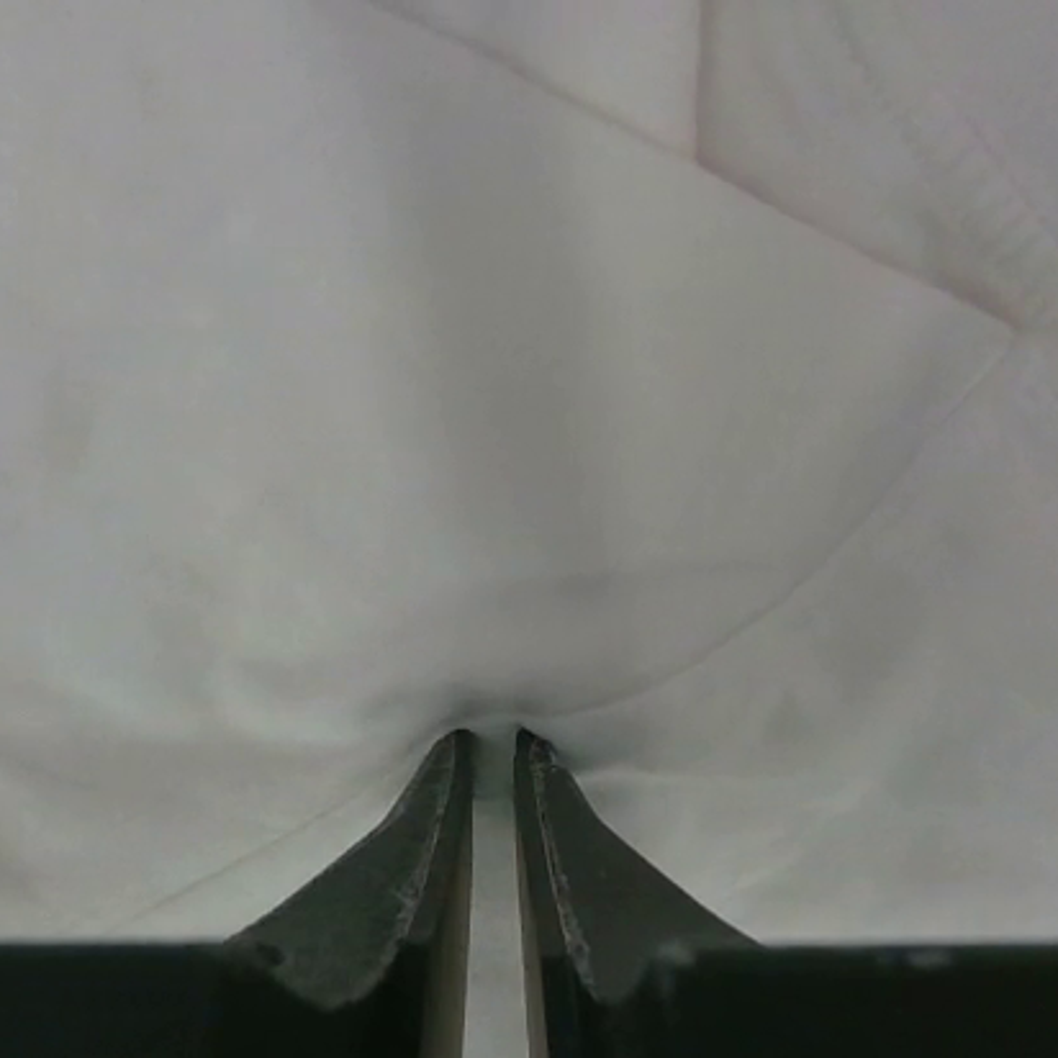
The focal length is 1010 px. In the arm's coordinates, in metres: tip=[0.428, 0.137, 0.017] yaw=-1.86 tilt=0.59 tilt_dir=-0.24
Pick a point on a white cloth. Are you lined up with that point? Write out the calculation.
White cloth: pixel (222, 399)
Spot straight below the gripper: (493, 753)
Gap right in the picture ≈ -0.036 m
Gap up in the picture ≈ 0.052 m
Picture right, in the arm's axes = (cos(yaw), sin(yaw)) = (cos(-1.86), sin(-1.86)) = (-0.285, -0.958)
Picture up, in the arm's axes = (-sin(yaw), cos(yaw)) = (0.958, -0.285)
Move = gap right * picture right + gap up * picture up = -0.036 * (-0.285, -0.958) + 0.052 * (0.958, -0.285) = (0.060, 0.020) m
New position = tip + move = (0.428, 0.137) + (0.060, 0.020) = (0.488, 0.157) m
Length of the move = sqrt(0.060^2 + 0.020^2) = 0.063 m
Lined up (within 0.02 m)? 0.063 >= 0.02, so no
